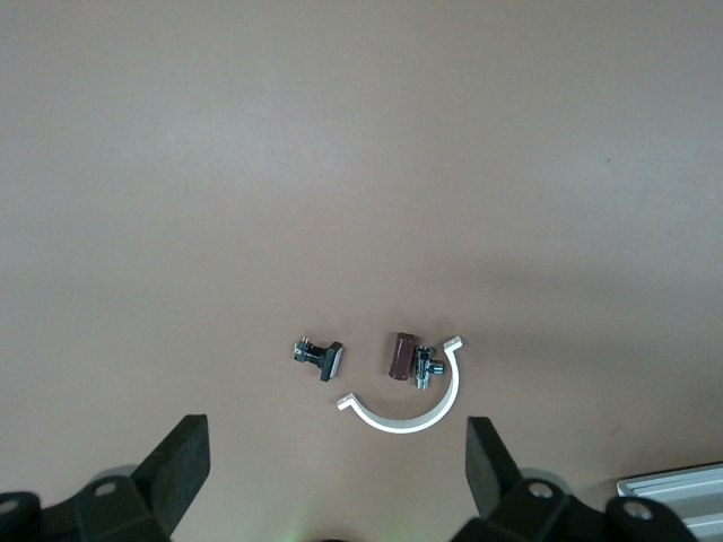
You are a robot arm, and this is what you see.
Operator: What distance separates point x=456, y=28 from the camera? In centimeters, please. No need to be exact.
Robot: 55 cm
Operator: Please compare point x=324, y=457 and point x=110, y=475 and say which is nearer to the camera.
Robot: point x=110, y=475
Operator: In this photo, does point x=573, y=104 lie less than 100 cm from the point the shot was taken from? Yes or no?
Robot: yes
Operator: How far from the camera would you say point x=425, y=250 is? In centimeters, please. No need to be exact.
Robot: 60 cm
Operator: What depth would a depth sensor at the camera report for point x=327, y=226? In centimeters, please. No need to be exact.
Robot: 60 cm
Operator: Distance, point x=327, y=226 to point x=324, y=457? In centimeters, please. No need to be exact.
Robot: 35 cm
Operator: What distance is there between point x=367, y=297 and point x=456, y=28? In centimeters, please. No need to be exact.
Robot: 37 cm
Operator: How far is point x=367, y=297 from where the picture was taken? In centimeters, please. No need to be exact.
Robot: 61 cm
